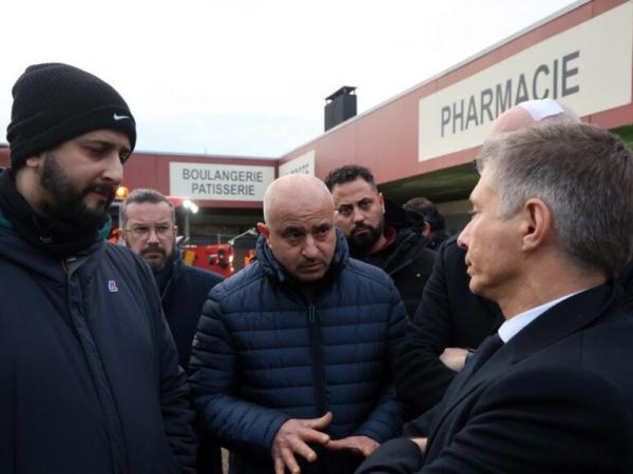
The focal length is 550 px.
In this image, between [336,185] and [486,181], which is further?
[336,185]

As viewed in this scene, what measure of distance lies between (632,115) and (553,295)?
19.5ft

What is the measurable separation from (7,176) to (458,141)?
8416 millimetres

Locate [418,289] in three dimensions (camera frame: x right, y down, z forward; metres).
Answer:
(0.57, 0.29, 3.10)

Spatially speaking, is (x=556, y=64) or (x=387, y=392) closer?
(x=387, y=392)

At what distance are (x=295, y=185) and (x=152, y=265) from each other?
4.61ft

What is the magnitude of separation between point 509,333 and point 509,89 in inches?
300

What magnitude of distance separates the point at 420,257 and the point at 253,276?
1.33 m

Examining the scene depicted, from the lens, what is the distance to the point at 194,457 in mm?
1925

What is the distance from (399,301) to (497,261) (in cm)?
106

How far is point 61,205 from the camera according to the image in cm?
168

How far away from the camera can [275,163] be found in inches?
717

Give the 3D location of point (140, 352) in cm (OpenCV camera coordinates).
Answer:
(-57, 37, 175)

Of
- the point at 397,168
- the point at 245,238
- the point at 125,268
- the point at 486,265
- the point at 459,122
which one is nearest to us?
the point at 486,265

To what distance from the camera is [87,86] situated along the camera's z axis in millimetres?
1728

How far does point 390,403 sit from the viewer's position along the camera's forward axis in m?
2.05

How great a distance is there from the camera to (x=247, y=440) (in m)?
1.86

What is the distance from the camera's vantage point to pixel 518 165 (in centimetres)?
115

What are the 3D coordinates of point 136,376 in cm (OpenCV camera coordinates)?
(-56, 44, 170)

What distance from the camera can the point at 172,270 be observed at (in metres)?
3.06

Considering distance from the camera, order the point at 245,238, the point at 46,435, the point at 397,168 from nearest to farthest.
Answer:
the point at 46,435
the point at 397,168
the point at 245,238

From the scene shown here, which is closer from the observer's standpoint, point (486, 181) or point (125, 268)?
point (486, 181)

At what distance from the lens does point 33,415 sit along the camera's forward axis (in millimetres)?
1437
